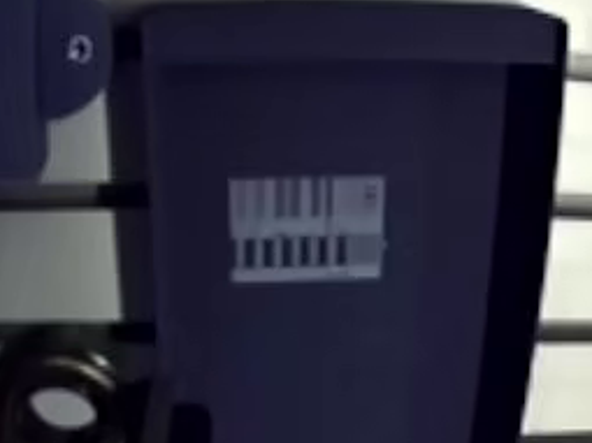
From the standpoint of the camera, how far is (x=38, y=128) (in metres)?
0.25

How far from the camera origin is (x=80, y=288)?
11.63 inches

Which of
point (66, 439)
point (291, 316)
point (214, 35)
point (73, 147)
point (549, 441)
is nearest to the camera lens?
point (66, 439)

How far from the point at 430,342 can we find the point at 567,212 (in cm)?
6.9

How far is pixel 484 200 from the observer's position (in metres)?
0.30

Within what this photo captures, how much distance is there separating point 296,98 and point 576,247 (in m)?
0.12

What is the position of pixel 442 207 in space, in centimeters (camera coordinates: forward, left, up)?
(29.6, -4.9, 0.5)

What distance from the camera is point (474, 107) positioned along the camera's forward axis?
28.5cm

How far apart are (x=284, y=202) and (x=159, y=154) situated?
0.05 m

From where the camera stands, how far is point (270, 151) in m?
0.28

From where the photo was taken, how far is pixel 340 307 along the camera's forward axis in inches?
11.93

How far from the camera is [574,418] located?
34.2 cm

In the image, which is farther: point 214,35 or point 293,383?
point 293,383

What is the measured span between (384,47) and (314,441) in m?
0.15

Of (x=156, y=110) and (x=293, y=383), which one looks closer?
(x=156, y=110)

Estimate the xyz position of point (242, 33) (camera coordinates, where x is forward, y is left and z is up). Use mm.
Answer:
(243, 14, 52)

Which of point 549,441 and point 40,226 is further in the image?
point 549,441

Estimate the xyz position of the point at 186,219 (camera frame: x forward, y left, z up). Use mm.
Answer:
(284, 35, 1)

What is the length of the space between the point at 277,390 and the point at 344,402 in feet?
0.08

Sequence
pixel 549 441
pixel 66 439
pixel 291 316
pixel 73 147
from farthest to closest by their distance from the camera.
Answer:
pixel 549 441
pixel 291 316
pixel 73 147
pixel 66 439

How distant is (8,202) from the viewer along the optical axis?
285 mm

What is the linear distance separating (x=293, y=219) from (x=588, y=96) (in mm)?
111

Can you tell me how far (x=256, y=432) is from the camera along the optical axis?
31.6cm
